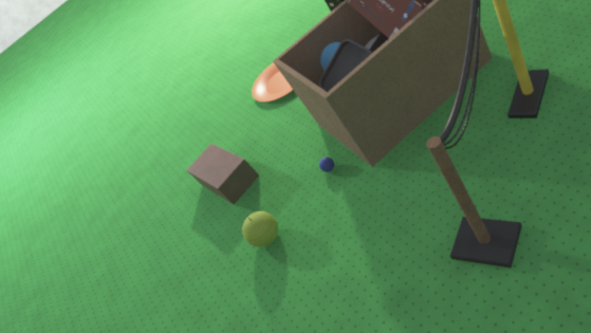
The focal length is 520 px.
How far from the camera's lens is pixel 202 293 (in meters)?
1.185

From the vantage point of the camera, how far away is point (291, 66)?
1239 mm

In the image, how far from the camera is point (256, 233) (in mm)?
1125

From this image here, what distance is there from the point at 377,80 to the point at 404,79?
0.068 m

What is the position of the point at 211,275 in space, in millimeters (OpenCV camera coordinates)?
(-184, 244, 1206)

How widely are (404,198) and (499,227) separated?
0.726ft

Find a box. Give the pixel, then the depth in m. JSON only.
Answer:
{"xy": [223, 172], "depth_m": 1.315}

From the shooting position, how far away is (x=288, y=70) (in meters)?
1.162

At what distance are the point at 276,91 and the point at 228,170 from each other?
0.358 metres

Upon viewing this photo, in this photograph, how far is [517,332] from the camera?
2.512ft

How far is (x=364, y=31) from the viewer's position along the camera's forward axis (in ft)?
4.207

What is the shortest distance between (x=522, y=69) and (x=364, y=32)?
431mm

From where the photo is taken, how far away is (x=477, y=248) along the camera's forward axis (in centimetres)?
87.2

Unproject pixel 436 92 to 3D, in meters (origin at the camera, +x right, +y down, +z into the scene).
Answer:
(0.313, -0.165, 1.139)

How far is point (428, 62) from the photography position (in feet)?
3.586
